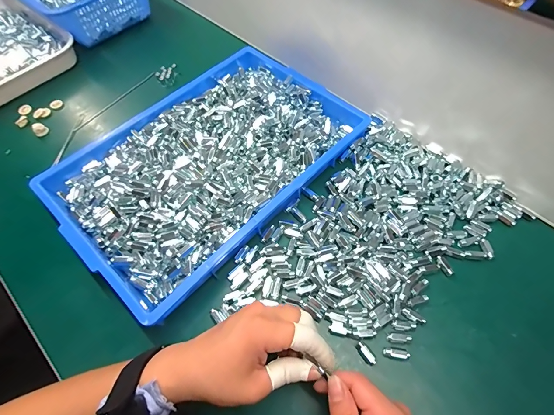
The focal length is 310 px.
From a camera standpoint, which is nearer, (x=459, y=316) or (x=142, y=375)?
(x=142, y=375)

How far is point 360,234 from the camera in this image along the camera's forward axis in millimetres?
427

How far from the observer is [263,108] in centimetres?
51.6

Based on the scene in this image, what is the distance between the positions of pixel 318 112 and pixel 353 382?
414mm

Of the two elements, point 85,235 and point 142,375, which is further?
point 85,235

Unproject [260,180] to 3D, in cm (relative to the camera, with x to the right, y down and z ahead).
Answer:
(-2.2, -3.9, 45.9)

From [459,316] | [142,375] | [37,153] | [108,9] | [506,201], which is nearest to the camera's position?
[142,375]

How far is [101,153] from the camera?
0.50 m

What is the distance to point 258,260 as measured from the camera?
0.42 m

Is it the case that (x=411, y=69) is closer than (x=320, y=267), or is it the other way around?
(x=320, y=267)

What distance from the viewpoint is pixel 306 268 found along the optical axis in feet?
1.34

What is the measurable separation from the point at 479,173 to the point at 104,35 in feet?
2.54

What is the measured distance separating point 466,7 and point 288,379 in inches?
17.33

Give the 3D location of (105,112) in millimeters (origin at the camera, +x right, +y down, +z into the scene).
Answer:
(-312, -175, 600)

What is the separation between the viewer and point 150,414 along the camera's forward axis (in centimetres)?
26.9

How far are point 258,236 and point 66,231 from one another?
0.805 feet

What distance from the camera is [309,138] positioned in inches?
19.07

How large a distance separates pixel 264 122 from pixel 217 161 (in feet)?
0.34

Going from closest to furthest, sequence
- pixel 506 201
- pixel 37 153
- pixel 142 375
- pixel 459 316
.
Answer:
pixel 142 375 < pixel 459 316 < pixel 506 201 < pixel 37 153

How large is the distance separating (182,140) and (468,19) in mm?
408

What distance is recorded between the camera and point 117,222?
436 mm

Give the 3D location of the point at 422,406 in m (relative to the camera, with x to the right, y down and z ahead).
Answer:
(0.161, 0.220, 0.333)

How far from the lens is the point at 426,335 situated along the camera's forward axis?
366mm
